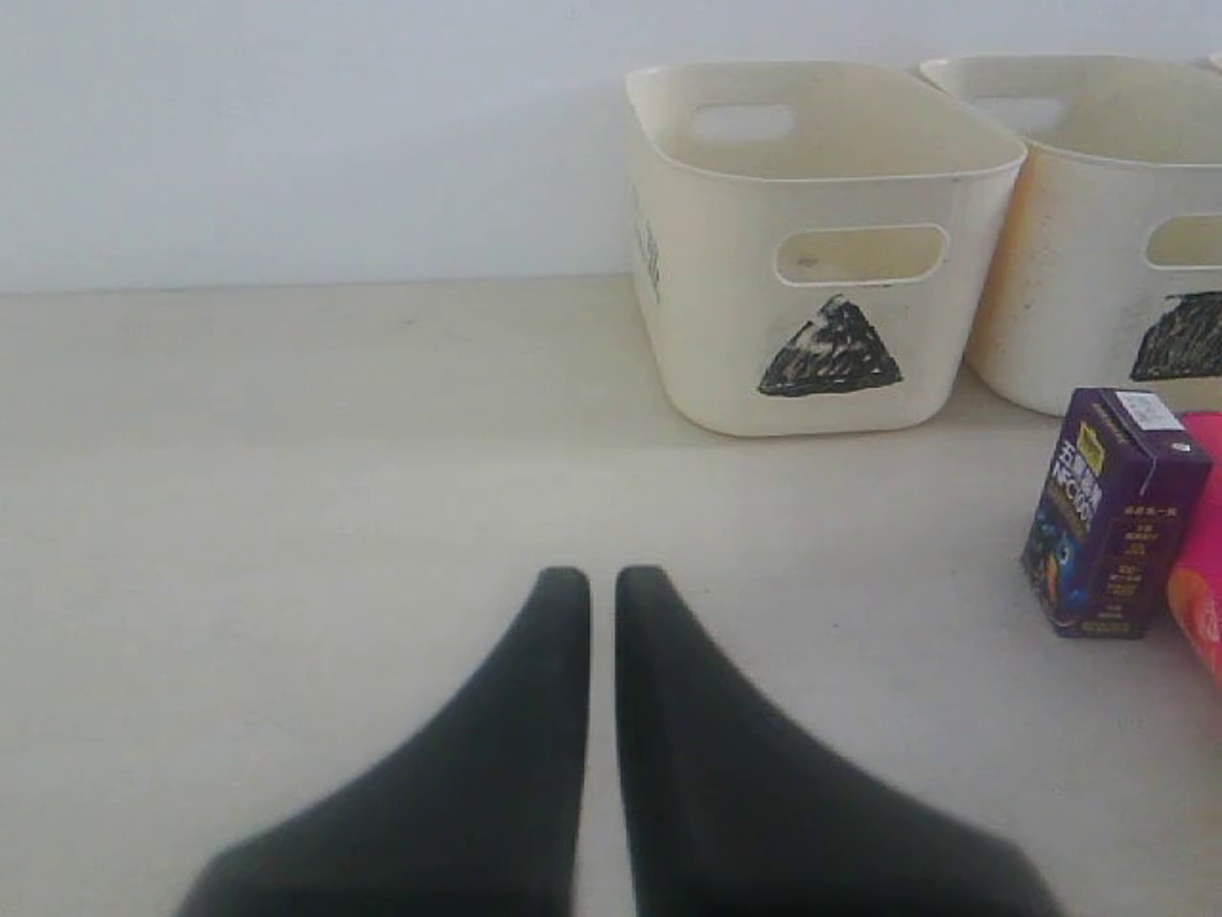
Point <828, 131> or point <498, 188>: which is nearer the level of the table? point <498, 188>
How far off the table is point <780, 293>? 0.092 meters
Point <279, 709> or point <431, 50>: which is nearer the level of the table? point <279, 709>
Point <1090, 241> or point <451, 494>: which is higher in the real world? point <1090, 241>
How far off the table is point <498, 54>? 0.155 meters
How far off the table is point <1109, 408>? 0.096 meters
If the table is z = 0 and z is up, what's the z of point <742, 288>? 0.094 meters
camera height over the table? 0.276 meters
